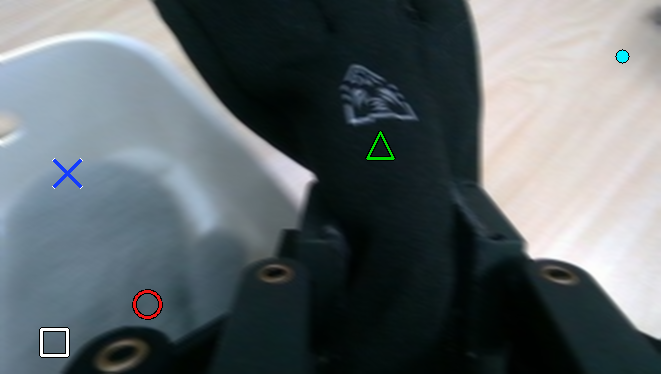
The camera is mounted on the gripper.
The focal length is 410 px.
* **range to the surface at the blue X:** 0.24 metres.
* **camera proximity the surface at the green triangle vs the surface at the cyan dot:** The surface at the green triangle.
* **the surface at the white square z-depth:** 0.22 metres.
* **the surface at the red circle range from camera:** 0.23 metres.
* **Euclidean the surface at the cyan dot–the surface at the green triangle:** 0.41 metres.
